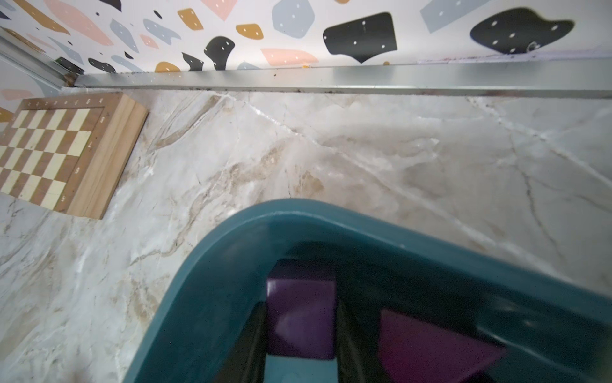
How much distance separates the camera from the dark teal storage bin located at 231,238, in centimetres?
Around 8.5 centimetres
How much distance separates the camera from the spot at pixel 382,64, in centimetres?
Around 18.6 centimetres
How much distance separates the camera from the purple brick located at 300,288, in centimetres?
Around 8.8 centimetres
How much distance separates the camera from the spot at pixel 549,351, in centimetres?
Around 8.4 centimetres
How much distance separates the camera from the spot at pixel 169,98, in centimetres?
Around 24.1 centimetres
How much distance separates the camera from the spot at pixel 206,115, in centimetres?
Around 21.2 centimetres
